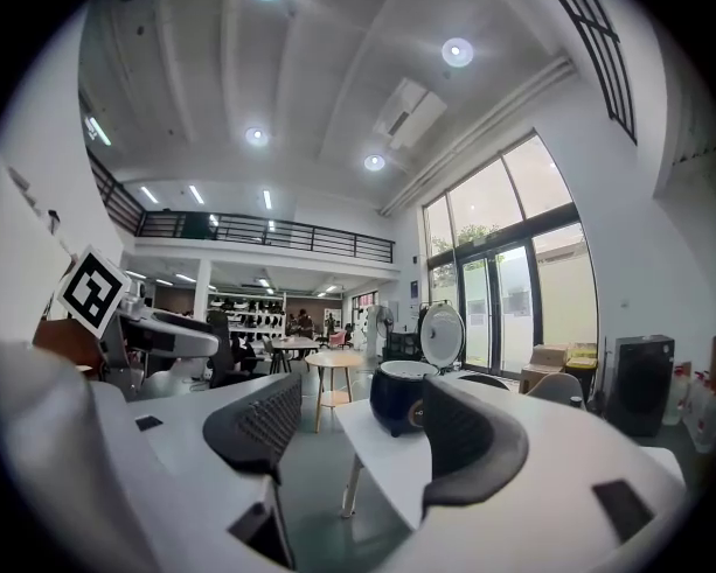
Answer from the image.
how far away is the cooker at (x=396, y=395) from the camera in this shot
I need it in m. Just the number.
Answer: 0.58
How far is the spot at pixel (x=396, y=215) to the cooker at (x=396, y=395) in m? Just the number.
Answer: 7.20
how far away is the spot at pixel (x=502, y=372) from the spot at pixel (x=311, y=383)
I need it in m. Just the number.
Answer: 4.00
